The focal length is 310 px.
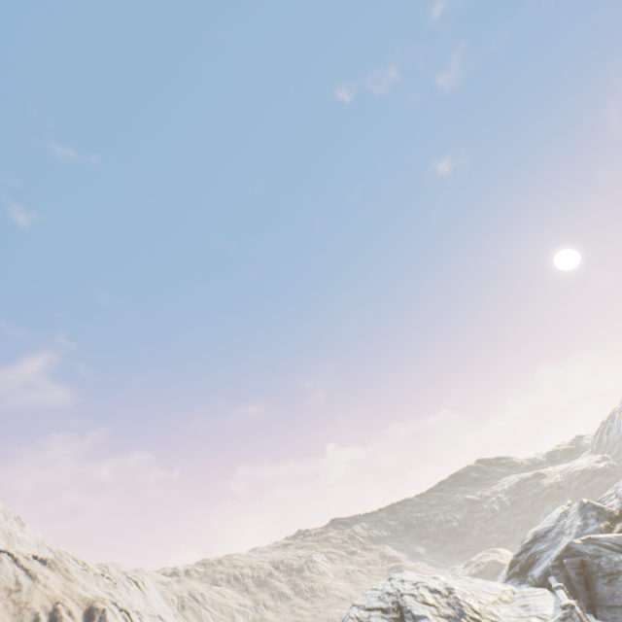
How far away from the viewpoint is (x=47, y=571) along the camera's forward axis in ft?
128

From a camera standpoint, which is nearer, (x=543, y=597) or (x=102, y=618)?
(x=543, y=597)

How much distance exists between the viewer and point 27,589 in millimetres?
34844

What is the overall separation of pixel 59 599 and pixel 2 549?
14.6 metres

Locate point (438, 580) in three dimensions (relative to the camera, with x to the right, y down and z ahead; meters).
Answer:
(10.90, 22.99, 26.52)

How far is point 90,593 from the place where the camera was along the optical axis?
3734 cm

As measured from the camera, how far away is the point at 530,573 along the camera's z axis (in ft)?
96.2

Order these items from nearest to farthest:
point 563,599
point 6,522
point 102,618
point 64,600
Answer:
1. point 563,599
2. point 102,618
3. point 64,600
4. point 6,522

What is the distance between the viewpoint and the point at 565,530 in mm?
29359

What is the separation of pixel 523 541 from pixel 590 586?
42.4ft

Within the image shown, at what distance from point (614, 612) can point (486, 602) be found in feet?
26.8

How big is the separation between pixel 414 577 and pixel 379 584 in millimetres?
3327

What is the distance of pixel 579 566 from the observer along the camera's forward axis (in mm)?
23672

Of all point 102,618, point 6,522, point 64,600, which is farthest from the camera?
point 6,522

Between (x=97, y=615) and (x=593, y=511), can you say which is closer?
(x=593, y=511)

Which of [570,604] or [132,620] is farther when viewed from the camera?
[132,620]

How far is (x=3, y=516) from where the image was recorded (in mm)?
52906

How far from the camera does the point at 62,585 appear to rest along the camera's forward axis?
37.1 metres

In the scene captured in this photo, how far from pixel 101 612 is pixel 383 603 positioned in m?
30.3

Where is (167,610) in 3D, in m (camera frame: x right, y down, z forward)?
(-28.12, 58.81, 61.00)

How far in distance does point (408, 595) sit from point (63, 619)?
112 ft

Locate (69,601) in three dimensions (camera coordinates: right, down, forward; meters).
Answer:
(-26.79, 32.18, 34.50)

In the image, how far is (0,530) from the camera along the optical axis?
4859cm
